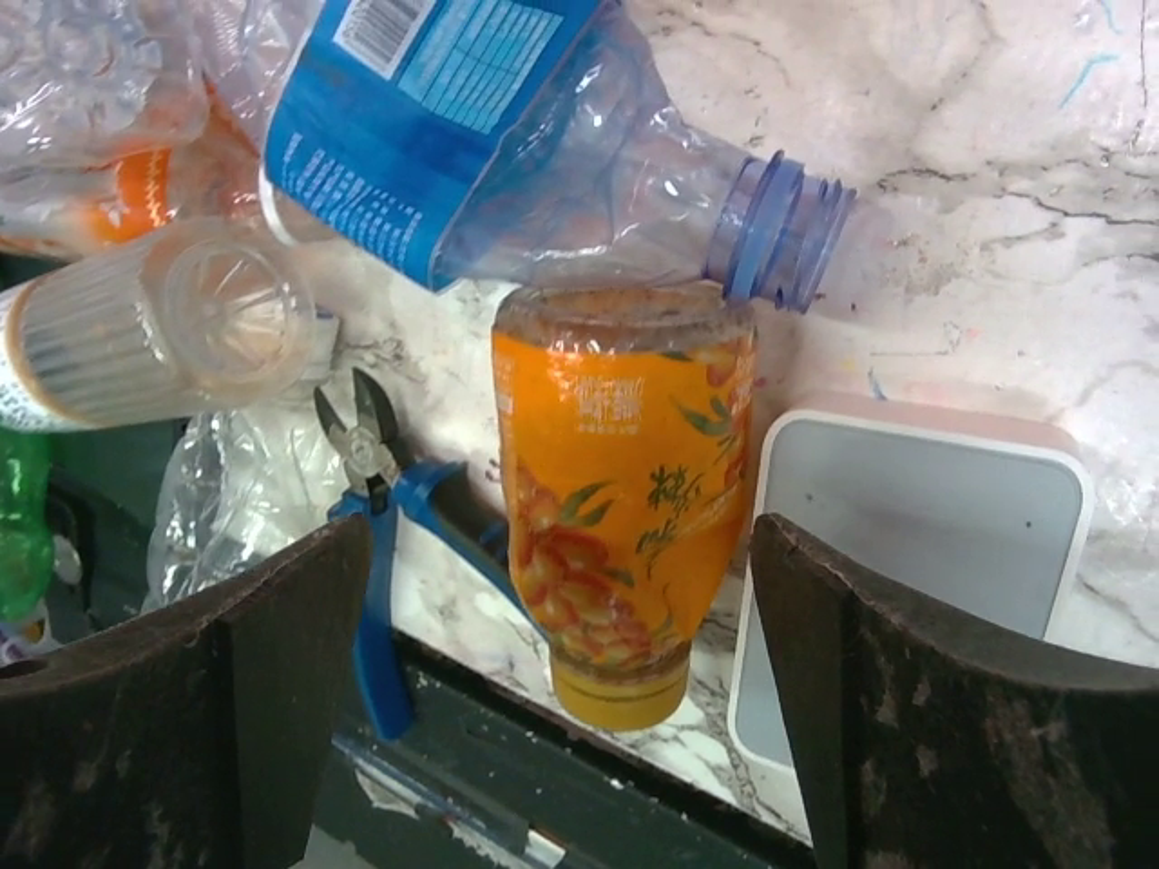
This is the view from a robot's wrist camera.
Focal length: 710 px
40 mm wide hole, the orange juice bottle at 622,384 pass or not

No.

